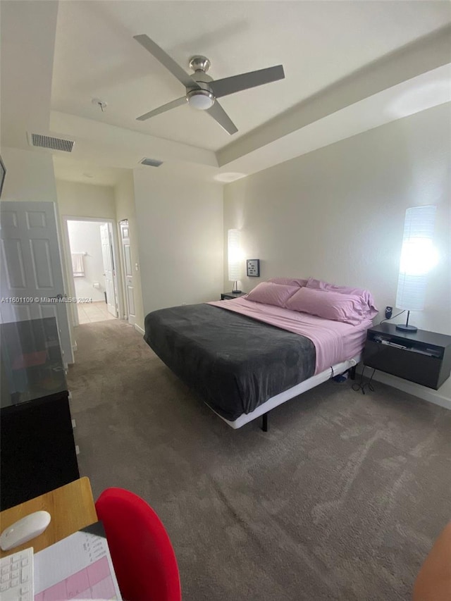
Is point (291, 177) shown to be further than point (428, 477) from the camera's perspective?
Yes

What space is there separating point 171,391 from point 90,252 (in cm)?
575

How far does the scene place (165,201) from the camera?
13.8 ft

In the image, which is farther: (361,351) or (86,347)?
(86,347)

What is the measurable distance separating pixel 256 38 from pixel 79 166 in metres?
3.03

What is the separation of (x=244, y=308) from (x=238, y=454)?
1820 millimetres

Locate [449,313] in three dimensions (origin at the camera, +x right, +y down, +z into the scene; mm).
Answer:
(2070, 117, 2375)

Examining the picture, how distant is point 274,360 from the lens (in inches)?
75.7

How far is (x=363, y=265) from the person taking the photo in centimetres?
295

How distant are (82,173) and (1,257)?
197cm

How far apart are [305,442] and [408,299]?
1598mm

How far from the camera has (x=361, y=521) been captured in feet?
4.65

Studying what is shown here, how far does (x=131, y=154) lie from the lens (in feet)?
10.7

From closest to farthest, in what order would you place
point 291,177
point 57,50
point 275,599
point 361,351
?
point 275,599 < point 57,50 < point 361,351 < point 291,177

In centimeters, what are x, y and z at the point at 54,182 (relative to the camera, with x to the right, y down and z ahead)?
(-211, -146, 318)

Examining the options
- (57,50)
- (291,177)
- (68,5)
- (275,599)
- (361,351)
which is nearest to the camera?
(275,599)

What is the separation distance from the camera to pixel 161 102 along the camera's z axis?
261 cm

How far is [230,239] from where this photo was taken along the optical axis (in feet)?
14.8

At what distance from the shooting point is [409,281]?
237 centimetres

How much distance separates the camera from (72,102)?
2535 mm

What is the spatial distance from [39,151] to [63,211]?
1.75 m

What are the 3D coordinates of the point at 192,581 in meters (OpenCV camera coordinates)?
(-0.15, 1.29, 1.18)

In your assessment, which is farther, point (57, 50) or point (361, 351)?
point (361, 351)
